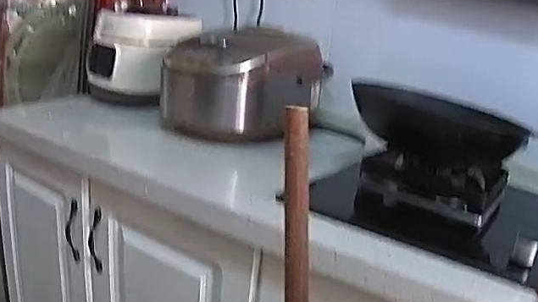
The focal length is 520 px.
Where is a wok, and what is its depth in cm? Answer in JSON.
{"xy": [418, 123], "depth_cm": 72.5}
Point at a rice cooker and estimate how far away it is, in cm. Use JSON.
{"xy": [131, 35], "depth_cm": 110.8}
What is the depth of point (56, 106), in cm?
115.2
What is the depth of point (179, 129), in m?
1.010
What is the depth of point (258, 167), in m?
0.882
